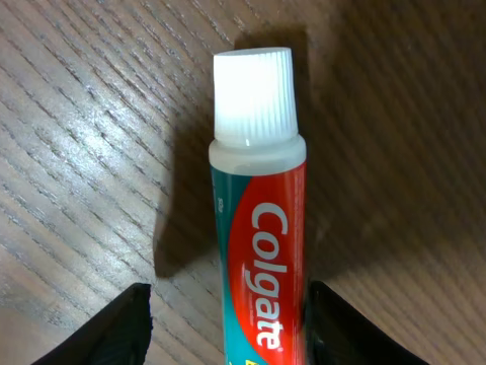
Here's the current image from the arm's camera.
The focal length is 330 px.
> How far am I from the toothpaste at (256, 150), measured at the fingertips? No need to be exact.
approx. 5 cm
